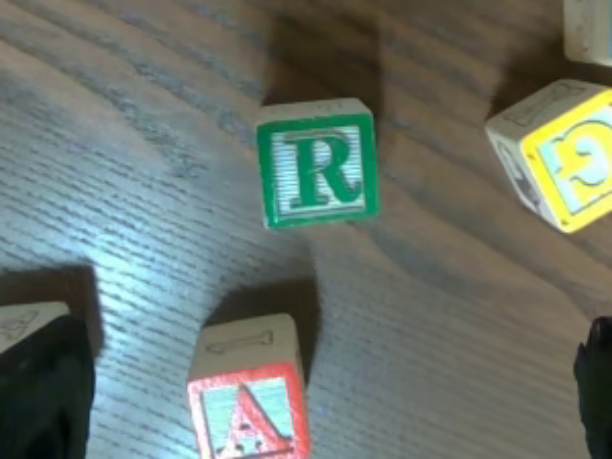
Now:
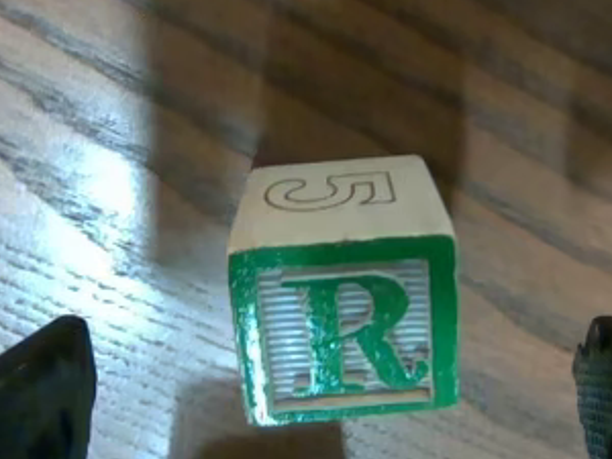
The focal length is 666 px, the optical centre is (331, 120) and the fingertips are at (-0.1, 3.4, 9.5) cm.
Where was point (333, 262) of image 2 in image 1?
[310, 128]
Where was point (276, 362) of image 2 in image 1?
[280, 190]
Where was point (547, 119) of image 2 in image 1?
[427, 76]
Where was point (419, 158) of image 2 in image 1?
[357, 99]
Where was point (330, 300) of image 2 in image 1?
[309, 152]
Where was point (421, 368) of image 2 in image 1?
[358, 192]
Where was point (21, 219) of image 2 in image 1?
[120, 141]
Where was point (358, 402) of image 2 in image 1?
[324, 213]
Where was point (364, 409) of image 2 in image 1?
[327, 216]
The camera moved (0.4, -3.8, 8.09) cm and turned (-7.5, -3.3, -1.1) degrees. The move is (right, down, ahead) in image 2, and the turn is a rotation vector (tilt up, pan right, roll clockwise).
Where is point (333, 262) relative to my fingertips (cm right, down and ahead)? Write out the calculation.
Match in image 1: (310, 128)
Lens distortion: small
Corrected for the turn = (310, 128) rotated by (7.5, 3.3, 1.1) degrees = (349, 40)
Shift in y = 40 − 262 = -222 px
Pixels from centre = 40 − 120 = -80 px
Depth = (focal length × move down − pixels from centre × move ahead) ÷ shift = (666 × (-3.8) − (-80) × 8.09) ÷ (-222) = (-2530.8 − (-647.2)) ÷ (-222) = -1883.6 ÷ (-222) = 8.5 cm
Right of the camera = (x − centre x) × depth ÷ focal length = (333 − 331) × 8.5 ÷ 666 = 0.0 cm
Down from the camera = (y − centre y) × depth ÷ focal length = (262 − 120) × 8.5 ÷ 666 = 1.8 cm
From the fingertips = (right, down, depth) − fingertips = (0.0, 1.8, 8.5) − (-0.1, 3.4, 9.5) = (0.1, -1.6, -1.0) cm
If I closed now, would that point be between the fingertips? no
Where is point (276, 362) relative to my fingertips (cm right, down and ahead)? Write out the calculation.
Match in image 1: (280, 190)
Lens distortion: small
Corrected for the turn = (280, 190) rotated by (7.5, 3.3, 1.1) degrees = (318, 102)
Shift in y = 102 − 362 = -260 px
Pixels from centre = 102 − 120 = -18 px
Depth = (focal length × move down − pixels from centre × move ahead) ÷ shift = (666 × (-3.8) − (-18) × 8.09) ÷ (-260) = (-2530.8 − (-145.62)) ÷ (-260) = -2385.18 ÷ (-260) = 9.2 cm
Right of the camera = (x − centre x) × depth ÷ focal length = (276 − 331) × 9.2 ÷ 666 = -0.8 cm
Down from the camera = (y − centre y) × depth ÷ focal length = (362 − 120) × 9.2 ÷ 666 = 3.3 cm
From the fingertips = (right, down, depth) − fingertips = (-0.8, 3.3, 9.2) − (-0.1, 3.4, 9.5) = (-0.7, -0.1, -0.3) cm
If I closed now, would that point be between the fingertips? yes
